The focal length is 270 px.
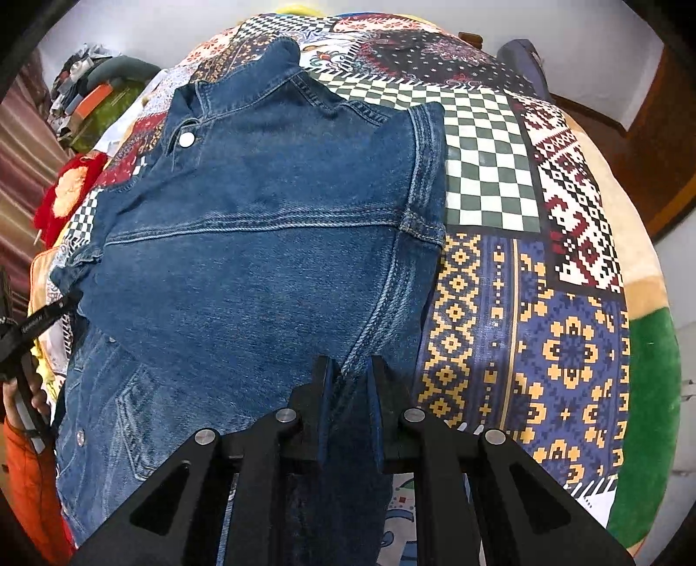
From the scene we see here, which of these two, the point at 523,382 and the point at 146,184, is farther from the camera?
the point at 146,184

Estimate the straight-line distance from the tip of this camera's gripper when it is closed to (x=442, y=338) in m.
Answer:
0.054

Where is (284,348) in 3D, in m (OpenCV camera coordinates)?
(-0.032, 0.026, 0.123)

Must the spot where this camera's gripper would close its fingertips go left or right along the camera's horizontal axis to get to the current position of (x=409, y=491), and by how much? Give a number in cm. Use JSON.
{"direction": "right", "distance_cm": 2.7}

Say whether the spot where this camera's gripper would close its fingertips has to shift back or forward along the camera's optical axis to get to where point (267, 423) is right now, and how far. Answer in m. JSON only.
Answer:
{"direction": "back", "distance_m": 0.058}

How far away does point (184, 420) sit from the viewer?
0.367 feet

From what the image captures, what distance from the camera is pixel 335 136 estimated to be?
0.186 meters

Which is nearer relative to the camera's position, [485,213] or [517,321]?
[517,321]

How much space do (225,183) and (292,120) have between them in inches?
3.33

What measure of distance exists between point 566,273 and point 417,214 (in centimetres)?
10.8

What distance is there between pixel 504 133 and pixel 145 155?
1.608 ft

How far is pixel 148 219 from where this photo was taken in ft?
0.600

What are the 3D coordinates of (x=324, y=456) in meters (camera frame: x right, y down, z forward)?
(-0.008, 0.046, 0.065)

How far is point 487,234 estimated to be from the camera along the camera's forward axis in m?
0.156

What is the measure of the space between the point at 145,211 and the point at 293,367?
0.211 meters

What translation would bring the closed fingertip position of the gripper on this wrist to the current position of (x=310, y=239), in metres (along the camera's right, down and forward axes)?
(-0.022, -0.065, 0.008)

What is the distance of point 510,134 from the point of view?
17.2 cm

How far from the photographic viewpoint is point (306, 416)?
0.079 m

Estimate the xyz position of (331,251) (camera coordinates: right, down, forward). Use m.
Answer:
(-0.010, -0.021, 0.132)

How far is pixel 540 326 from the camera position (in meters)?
0.126

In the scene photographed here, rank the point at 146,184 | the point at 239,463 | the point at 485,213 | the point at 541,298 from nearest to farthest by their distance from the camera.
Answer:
1. the point at 239,463
2. the point at 541,298
3. the point at 485,213
4. the point at 146,184

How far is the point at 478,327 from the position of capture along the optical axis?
0.457 feet

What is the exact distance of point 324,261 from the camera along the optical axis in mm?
132

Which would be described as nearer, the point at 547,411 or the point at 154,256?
the point at 547,411

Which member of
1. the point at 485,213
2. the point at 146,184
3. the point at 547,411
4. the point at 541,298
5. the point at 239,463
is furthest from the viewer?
the point at 146,184

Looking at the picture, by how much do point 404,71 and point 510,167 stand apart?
189mm

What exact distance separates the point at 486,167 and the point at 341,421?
0.197m
